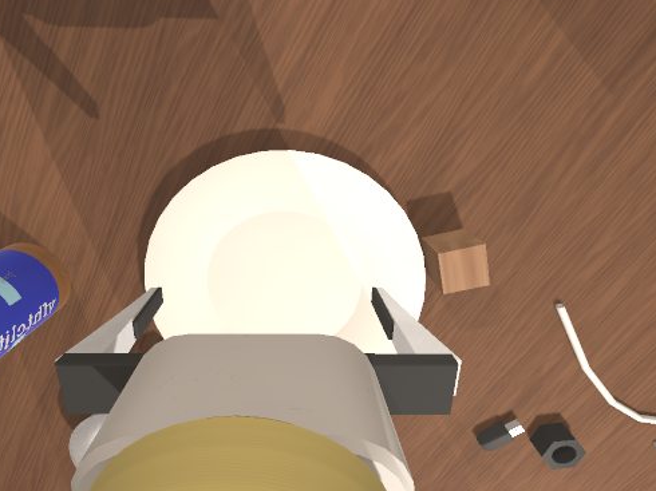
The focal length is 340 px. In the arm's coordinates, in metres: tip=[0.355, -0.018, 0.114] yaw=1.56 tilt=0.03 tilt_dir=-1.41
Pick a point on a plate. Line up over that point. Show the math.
Plate: pixel (284, 252)
Where the gripper would land: (276, 237)
Error right in the picture ≈ 0.006 m
Error up in the picture ≈ -0.012 m
Picture right, in the arm's axes = (cos(yaw), sin(yaw)) = (cos(1.56), sin(1.56)) = (0.011, 1.000)
Picture up, in the arm's axes = (-sin(yaw), cos(yaw)) = (-1.000, 0.011)
Move = error right · picture right + error up · picture up = 0.006 · (0.011, 1.000) + (-0.012) · (-1.000, 0.011) = (0.012, 0.006) m
Goal = tip + move = (0.355, -0.018) + (0.012, 0.006) = (0.367, -0.012) m
Length of the move = √(0.012² + 0.006²) = 0.013 m
Already lined up (within 0.02 m)? 0.013 < 0.02, so yes
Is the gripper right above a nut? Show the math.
Nut: pixel (553, 439)
Where the gripper would land: (276, 237)
Error right in the picture ≈ 0.238 m
Error up in the picture ≈ -0.180 m
Picture right, in the arm's axes = (cos(yaw), sin(yaw)) = (cos(1.56), sin(1.56)) = (0.011, 1.000)
Picture up, in the arm's axes = (-sin(yaw), cos(yaw)) = (-1.000, 0.011)
Move = error right · picture right + error up · picture up = 0.238 · (0.011, 1.000) + (-0.180) · (-1.000, 0.011) = (0.183, 0.236) m
Goal = tip + move = (0.355, -0.018) + (0.183, 0.236) = (0.538, 0.218) m
Length of the move = √(0.183² + 0.236²) = 0.299 m
Lined up (within 0.02 m)? 0.299 ≥ 0.02, so no
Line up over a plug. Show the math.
Plug: pixel (498, 435)
Where the gripper would land: (276, 237)
Error right in the picture ≈ 0.195 m
Error up in the picture ≈ -0.182 m
Picture right, in the arm's axes = (cos(yaw), sin(yaw)) = (cos(1.56), sin(1.56)) = (0.011, 1.000)
Picture up, in the arm's axes = (-sin(yaw), cos(yaw)) = (-1.000, 0.011)
Move = error right · picture right + error up · picture up = 0.195 · (0.011, 1.000) + (-0.182) · (-1.000, 0.011) = (0.184, 0.193) m
Goal = tip + move = (0.355, -0.018) + (0.184, 0.193) = (0.539, 0.175) m
Length of the move = √(0.184² + 0.193²) = 0.267 m
Already lined up (within 0.02 m)? 0.267 ≥ 0.02, so no
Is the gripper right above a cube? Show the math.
Cube: pixel (455, 261)
Where the gripper would land: (276, 237)
Error right in the picture ≈ 0.125 m
Error up in the picture ≈ -0.007 m
Picture right, in the arm's axes = (cos(yaw), sin(yaw)) = (cos(1.56), sin(1.56)) = (0.011, 1.000)
Picture up, in the arm's axes = (-sin(yaw), cos(yaw)) = (-1.000, 0.011)
Move = error right · picture right + error up · picture up = 0.125 · (0.011, 1.000) + (-0.007) · (-1.000, 0.011) = (0.008, 0.125) m
Goal = tip + move = (0.355, -0.018) + (0.008, 0.125) = (0.363, 0.107) m
Length of the move = √(0.008² + 0.125²) = 0.125 m
Lined up (within 0.02 m)? 0.125 ≥ 0.02, so no
